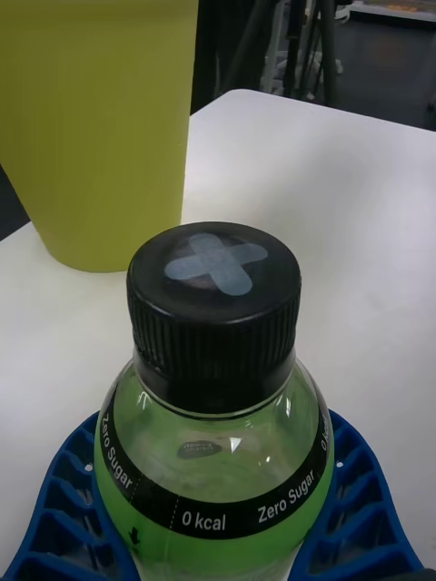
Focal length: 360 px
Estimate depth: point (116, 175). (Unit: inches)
11.3 in
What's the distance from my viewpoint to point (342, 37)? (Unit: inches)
168.0 in
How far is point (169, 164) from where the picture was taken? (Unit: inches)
12.5 in
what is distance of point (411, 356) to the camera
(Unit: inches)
12.4 in
